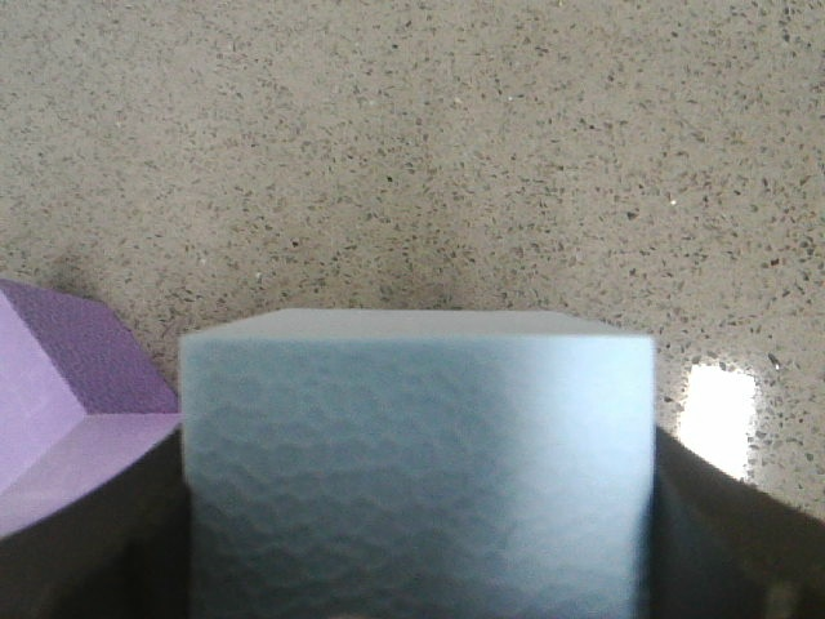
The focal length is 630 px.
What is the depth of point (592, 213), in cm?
23.7
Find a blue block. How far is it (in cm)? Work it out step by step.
Position in the image: (391, 464)
Endpoints: (186, 464), (652, 464)
Size in pixels = 652 − 186 = 466 px
Physical size ≈ 6.0 cm
Depth = focal length × physical size / size in pixels = 630 × 6.0 / 466 = 8.1 cm
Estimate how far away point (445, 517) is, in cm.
8.0
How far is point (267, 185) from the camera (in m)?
0.26
